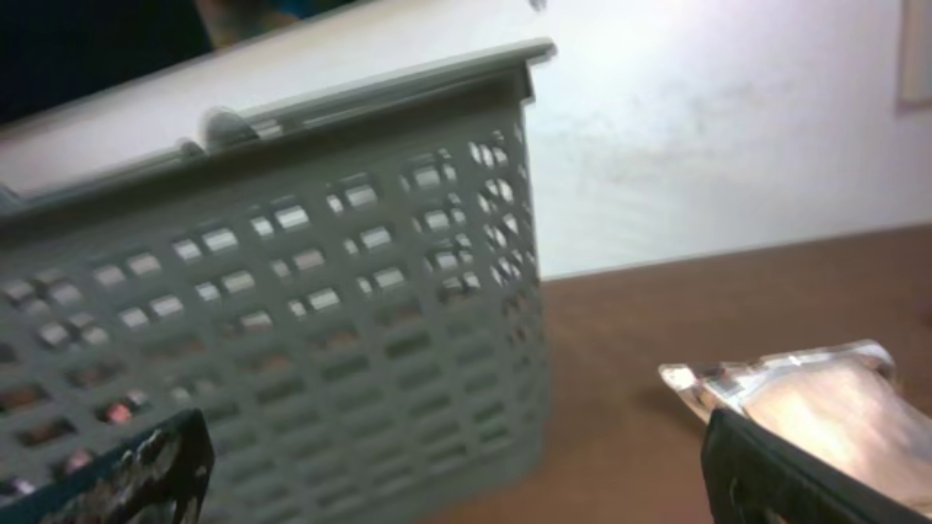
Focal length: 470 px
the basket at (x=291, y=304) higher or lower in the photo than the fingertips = higher
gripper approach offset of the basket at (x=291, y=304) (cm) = 12.8
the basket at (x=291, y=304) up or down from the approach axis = down
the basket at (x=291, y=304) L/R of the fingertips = left
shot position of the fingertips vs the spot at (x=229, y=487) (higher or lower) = higher
